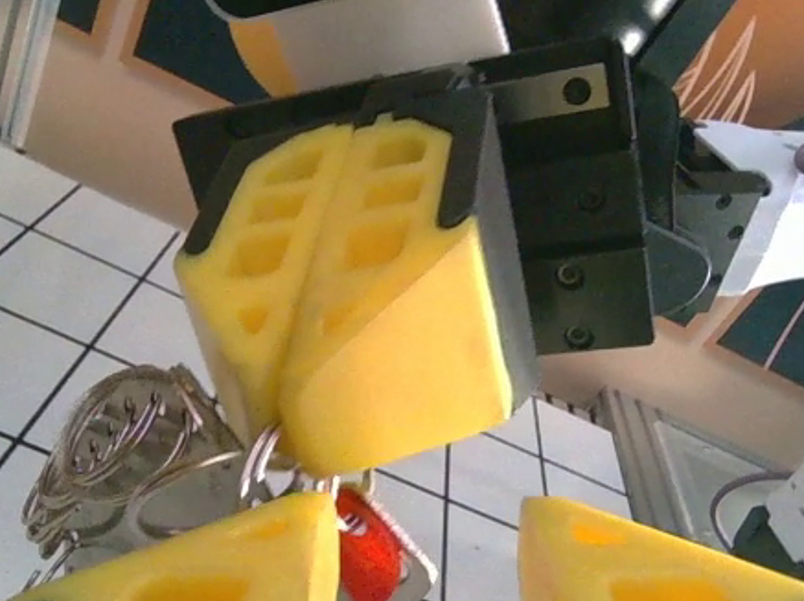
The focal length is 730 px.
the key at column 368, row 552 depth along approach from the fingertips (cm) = 1.1
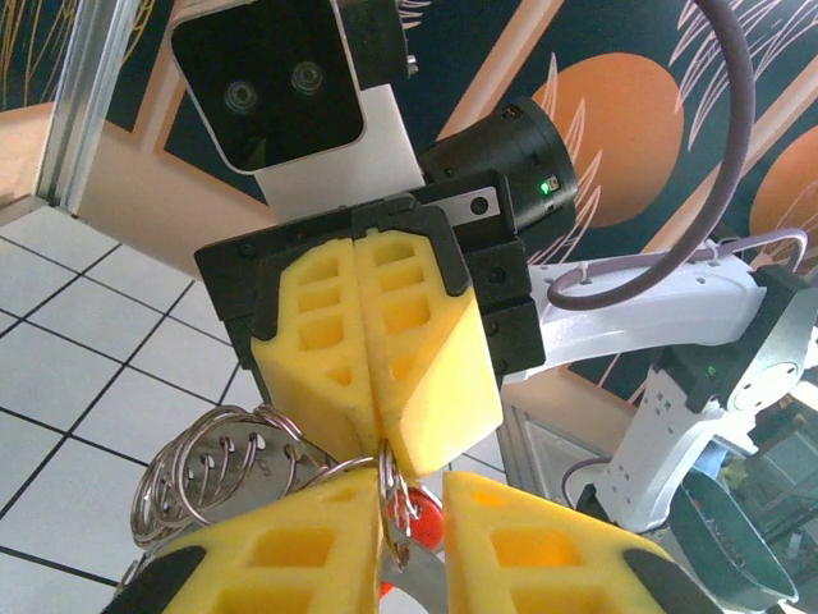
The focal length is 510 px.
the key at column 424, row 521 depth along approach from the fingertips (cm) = 0.7
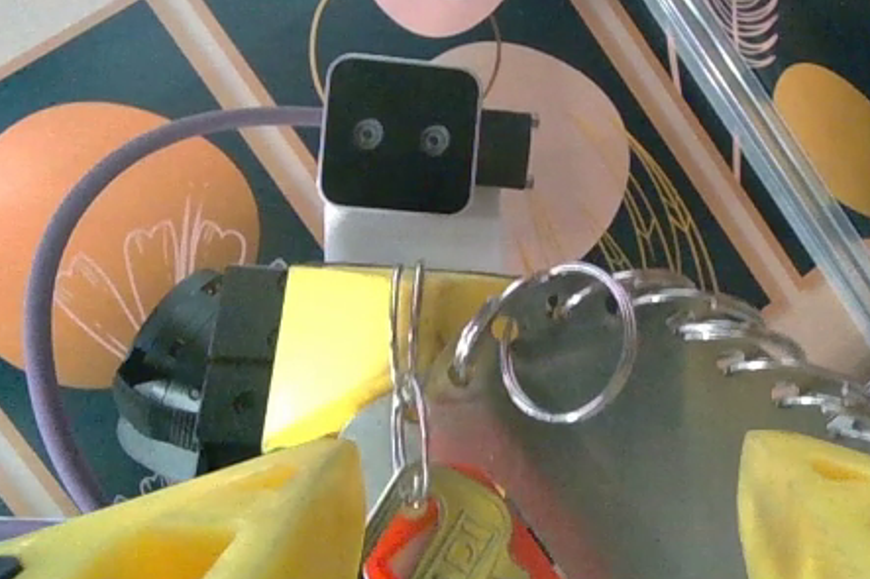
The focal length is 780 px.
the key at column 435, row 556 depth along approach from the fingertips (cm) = 1.0
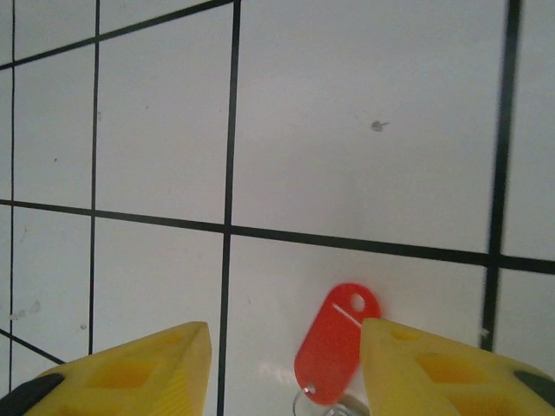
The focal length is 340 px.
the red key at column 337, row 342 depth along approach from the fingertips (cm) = 2.2
